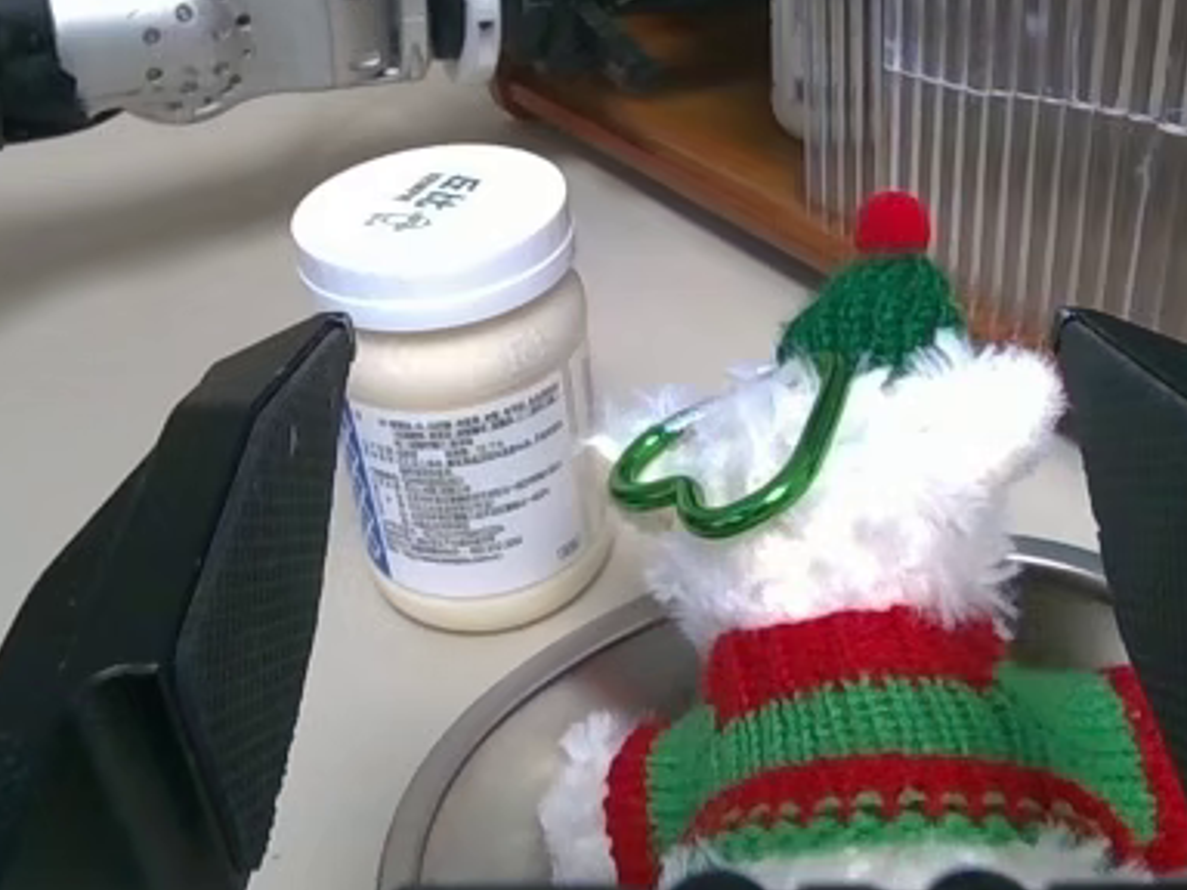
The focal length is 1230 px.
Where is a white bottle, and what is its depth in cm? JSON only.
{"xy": [440, 245], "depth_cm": 24.4}
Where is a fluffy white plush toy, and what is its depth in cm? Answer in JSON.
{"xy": [863, 740], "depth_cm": 16.3}
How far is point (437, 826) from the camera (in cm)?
19.7
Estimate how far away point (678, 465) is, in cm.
19.7
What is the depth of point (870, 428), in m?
0.186
